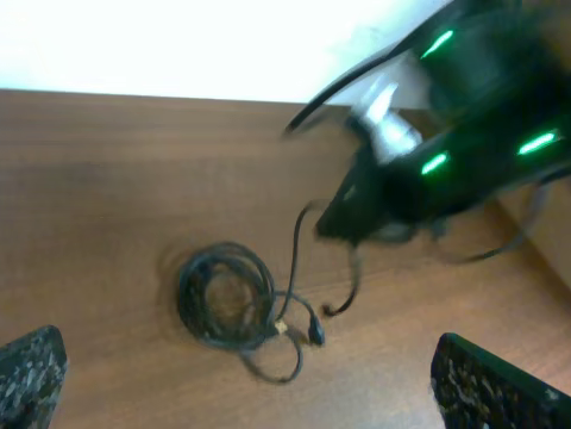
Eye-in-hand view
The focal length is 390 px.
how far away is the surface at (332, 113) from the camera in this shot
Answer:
Approx. 89.1 centimetres
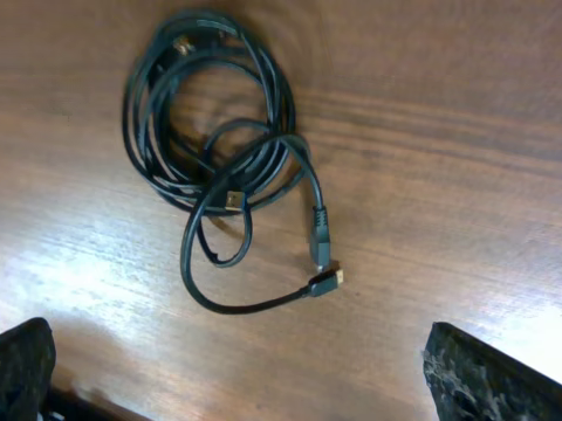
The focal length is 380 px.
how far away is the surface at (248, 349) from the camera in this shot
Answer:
Approx. 32.7 centimetres
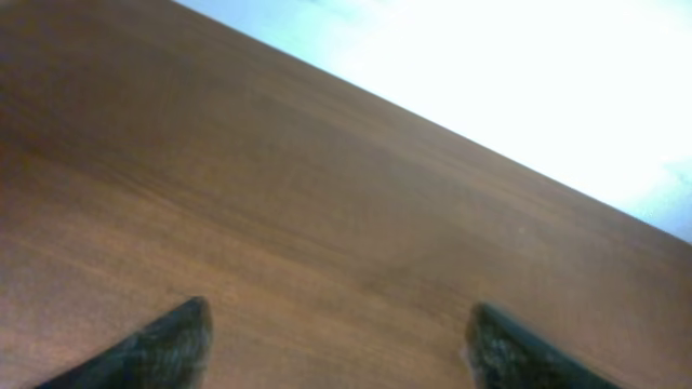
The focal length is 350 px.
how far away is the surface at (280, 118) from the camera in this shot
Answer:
Approx. 58.4 centimetres
